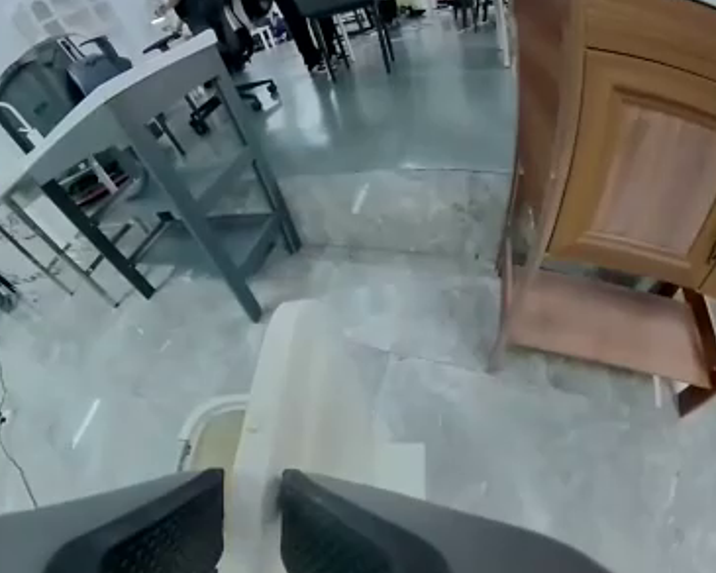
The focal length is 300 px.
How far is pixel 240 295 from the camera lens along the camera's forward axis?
84.4 centimetres

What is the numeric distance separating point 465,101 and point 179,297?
1380 millimetres

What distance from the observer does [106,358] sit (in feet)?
3.011

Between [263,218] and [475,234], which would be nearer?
[475,234]

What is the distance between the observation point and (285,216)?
1026 mm

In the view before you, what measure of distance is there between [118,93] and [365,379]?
2.777ft

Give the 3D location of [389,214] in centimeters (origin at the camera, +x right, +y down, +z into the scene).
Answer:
(9.9, -21.7, 94.7)

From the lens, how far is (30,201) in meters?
0.742

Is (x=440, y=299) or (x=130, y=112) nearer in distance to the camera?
(x=130, y=112)

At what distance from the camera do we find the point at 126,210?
2.715 ft

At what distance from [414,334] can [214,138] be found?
4.757 ft

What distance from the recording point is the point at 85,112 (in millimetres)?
415

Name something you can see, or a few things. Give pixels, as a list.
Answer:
- wooden cabinet (665, 210)
- lid (283, 387)

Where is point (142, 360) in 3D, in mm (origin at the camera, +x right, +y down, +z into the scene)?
(-791, 264, 888)

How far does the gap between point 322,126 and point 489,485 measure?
127.6cm

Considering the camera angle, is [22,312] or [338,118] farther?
[22,312]

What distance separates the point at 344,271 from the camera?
102.4cm

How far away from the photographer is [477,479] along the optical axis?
585 millimetres
